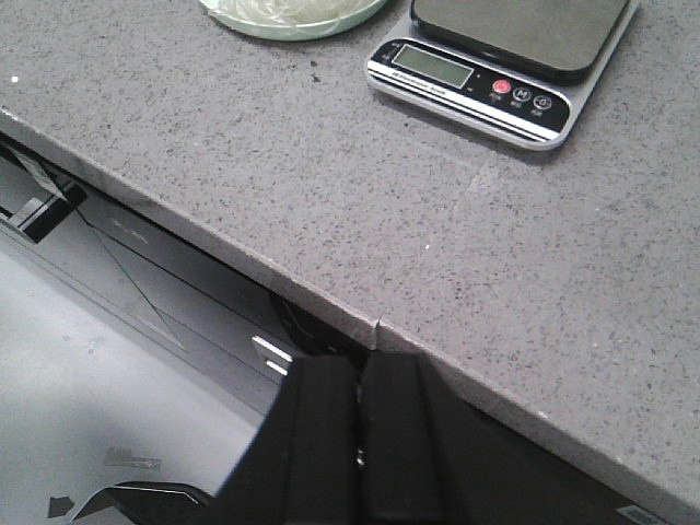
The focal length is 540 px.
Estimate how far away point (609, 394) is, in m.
0.280
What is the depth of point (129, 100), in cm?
40.0
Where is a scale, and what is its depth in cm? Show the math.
Position in the image: (509, 68)
Edges: (368, 74), (601, 74)
Apparent size = 601 - 368 = 233 px
True size: about 15.9 cm
Depth = focal length * true size / apparent size = 540 * 15.9 / 233 = 36.8 cm
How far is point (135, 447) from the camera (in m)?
1.098
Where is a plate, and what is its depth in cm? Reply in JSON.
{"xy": [273, 32], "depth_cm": 41.2}
